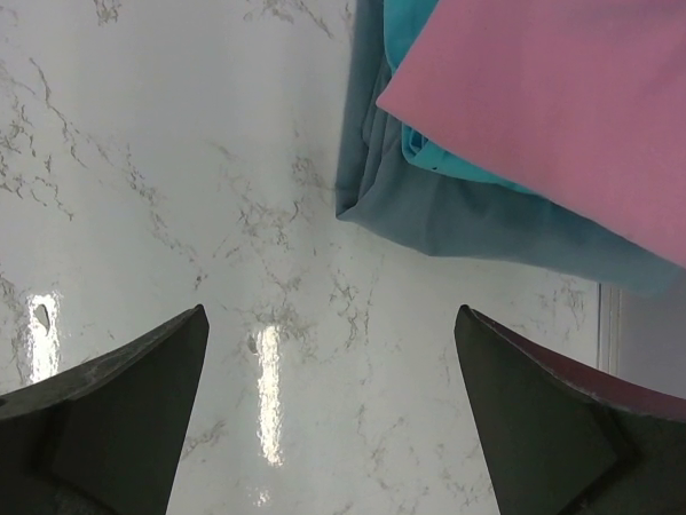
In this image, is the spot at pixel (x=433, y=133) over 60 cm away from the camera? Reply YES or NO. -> NO
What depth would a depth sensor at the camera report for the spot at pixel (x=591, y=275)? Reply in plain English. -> In this image, the depth of the spot at pixel (x=591, y=275) is roughly 32.1 cm.
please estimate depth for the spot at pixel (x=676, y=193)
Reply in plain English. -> The range from the camera to the spot at pixel (x=676, y=193) is 23.7 cm.
